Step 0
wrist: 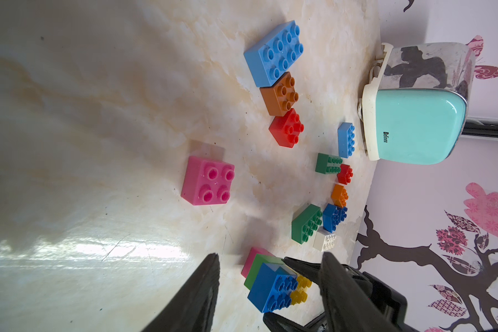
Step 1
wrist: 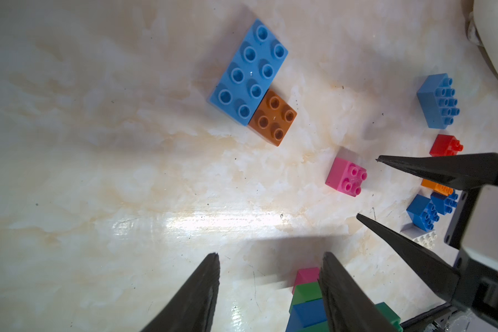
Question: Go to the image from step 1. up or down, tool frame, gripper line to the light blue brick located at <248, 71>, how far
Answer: Up: 8.1cm.

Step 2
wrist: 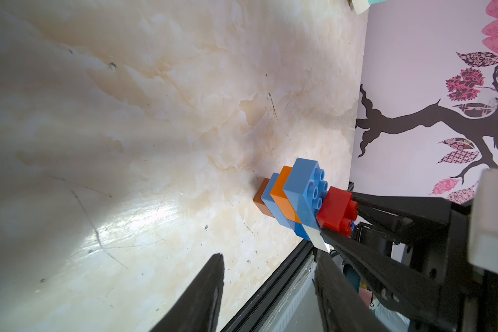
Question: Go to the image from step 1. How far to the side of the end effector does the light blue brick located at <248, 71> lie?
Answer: Left: 1.3cm.

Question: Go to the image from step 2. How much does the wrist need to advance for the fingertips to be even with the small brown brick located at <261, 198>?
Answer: Around 9.1cm.

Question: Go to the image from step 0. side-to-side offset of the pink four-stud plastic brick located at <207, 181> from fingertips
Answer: Left: 4.4cm.

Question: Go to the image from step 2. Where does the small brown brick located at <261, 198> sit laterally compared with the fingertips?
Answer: Left: 0.6cm.

